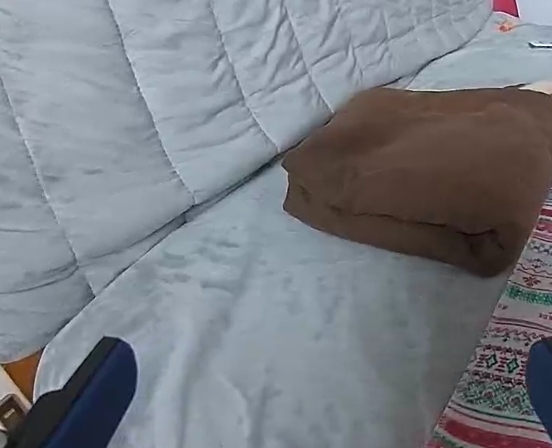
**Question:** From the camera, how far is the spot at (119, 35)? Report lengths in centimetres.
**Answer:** approx. 44.9 centimetres

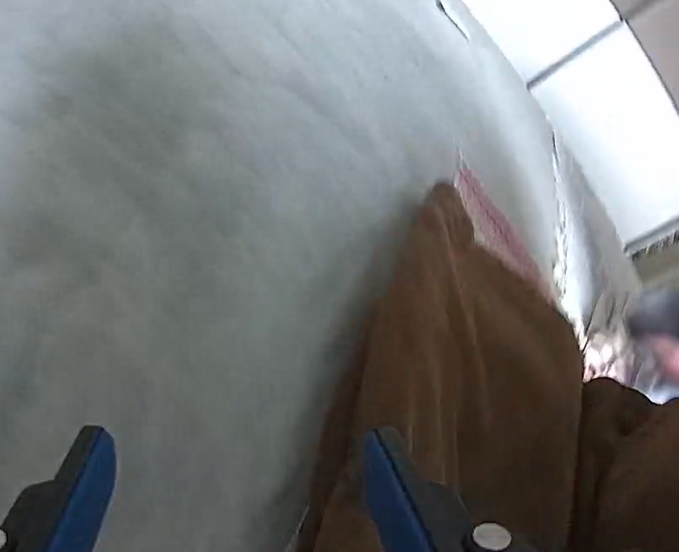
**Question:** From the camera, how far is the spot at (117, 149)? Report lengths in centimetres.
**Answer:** approx. 23.5 centimetres

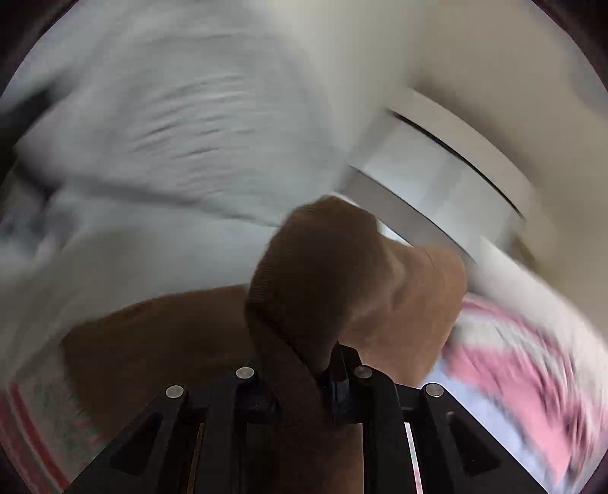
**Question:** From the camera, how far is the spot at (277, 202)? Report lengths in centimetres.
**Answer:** approx. 103.2 centimetres

